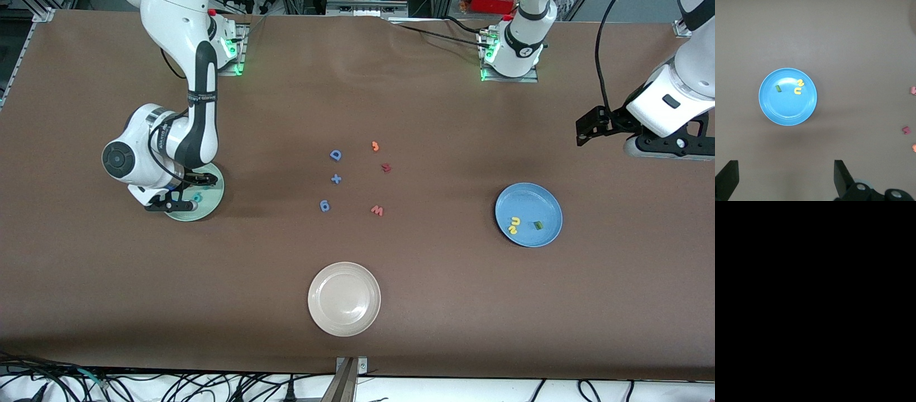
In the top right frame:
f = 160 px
The blue plate @ x=787, y=111 measures 8 inches across.
The distance from the camera to the blue plate @ x=787, y=111 is 22 inches.
